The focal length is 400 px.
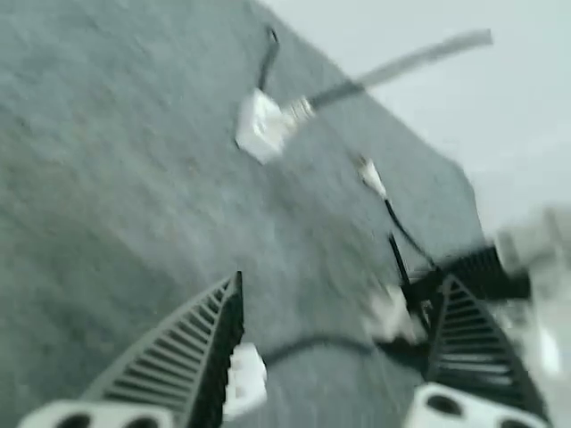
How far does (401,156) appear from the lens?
0.421 meters

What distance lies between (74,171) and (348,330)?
0.172m

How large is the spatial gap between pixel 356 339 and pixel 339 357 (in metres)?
0.022

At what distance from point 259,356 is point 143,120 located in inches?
5.00

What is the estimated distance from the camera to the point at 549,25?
17.36 inches

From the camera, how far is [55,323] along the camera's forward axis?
0.141m

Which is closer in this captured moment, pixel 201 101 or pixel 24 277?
pixel 24 277

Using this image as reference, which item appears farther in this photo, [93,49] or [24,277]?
[93,49]

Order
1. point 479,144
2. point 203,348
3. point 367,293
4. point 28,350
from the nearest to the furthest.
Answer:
point 203,348 → point 28,350 → point 367,293 → point 479,144

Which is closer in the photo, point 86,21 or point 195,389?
point 195,389

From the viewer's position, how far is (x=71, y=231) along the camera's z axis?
15.6 cm

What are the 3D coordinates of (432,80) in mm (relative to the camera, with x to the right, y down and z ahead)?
(185, -167, 501)

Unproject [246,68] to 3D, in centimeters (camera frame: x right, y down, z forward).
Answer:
(-2.4, -9.7, 26.5)

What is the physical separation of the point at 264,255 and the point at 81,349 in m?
0.099

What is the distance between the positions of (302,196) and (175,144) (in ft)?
0.298

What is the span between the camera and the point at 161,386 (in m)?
0.081

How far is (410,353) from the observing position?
18.6cm

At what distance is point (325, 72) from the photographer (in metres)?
0.349

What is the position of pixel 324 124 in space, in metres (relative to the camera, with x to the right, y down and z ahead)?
(0.032, -0.072, 0.318)

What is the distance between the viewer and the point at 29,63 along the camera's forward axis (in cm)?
16.9

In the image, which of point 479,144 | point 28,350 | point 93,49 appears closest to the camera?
point 28,350

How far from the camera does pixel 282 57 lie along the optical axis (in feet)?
0.990

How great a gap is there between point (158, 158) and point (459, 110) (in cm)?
47.6
